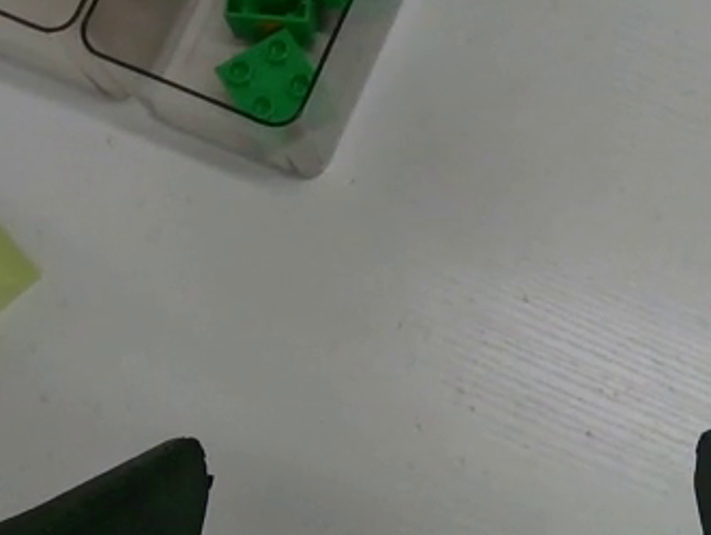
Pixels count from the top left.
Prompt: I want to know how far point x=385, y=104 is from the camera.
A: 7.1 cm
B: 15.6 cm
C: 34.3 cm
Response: C: 34.3 cm

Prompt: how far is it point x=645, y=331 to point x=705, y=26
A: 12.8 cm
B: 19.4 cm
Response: A: 12.8 cm

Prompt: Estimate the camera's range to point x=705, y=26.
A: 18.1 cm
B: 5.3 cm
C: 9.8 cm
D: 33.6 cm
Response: D: 33.6 cm

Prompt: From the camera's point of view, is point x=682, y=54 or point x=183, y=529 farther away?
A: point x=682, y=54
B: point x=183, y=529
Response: A: point x=682, y=54

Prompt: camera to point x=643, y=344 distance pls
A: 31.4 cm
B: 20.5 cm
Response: A: 31.4 cm

